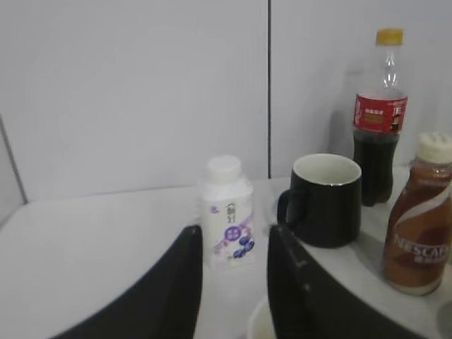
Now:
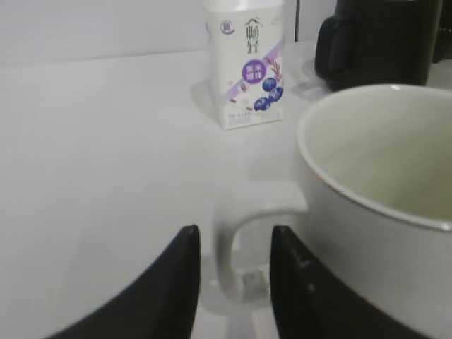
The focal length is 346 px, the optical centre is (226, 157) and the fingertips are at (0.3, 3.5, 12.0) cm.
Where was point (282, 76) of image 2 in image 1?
[252, 234]
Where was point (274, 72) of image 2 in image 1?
[247, 232]
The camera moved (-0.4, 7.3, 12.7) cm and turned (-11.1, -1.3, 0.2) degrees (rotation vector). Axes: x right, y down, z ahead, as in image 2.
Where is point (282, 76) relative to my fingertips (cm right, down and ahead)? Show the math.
Match in image 1: (252, 234)
Lens distortion: small
Without the rotation = (252, 234) rotated by (11.1, 1.3, -0.2) degrees = (259, 166)
Disparity in y = 166 - 76 = 90 px
Pixels from centre = 166 - 157 = 9 px
Depth = (focal length * move down - pixels from centre * move ahead) / disparity = (346 * 7.3 - 9 * 12.7) / 90 = (2525.8 - 114.3) / 90 = 2411.5 / 90 = 26.8 cm
Right of the camera = (x - centre x) * depth / focal length = (282 - 226) * 26.8 / 346 = 4.3 cm
Down from the camera = (y - centre y) * depth / focal length = (76 - 157) * 26.8 / 346 = -6.3 cm
Offset = (right, down, depth) - fingertips = (4.3, -6.3, 26.8) - (0.3, 3.5, 12.0) = (4.0, -9.8, 14.8) cm
Is that point where the fingertips would close? no
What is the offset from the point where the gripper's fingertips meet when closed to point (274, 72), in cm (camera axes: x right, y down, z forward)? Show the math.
Match in image 1: (247, 232)
Lens distortion: small
Without the rotation = (247, 232) rotated by (11.1, 1.3, -0.2) degrees = (254, 164)
Disparity in y = 164 - 72 = 92 px
Pixels from centre = 164 - 157 = 7 px
Depth = (focal length * move down - pixels from centre * move ahead) / disparity = (346 * 7.3 - 7 * 12.7) / 92 = (2525.8 - 88.9) / 92 = 2436.9 / 92 = 26.5 cm
Right of the camera = (x - centre x) * depth / focal length = (274 - 226) * 26.5 / 346 = 3.7 cm
Down from the camera = (y - centre y) * depth / focal length = (72 - 157) * 26.5 / 346 = -6.5 cm
Offset = (right, down, depth) - fingertips = (3.7, -6.5, 26.5) - (0.3, 3.5, 12.0) = (3.4, -10.0, 14.5) cm
Is that point where the fingertips would close? no
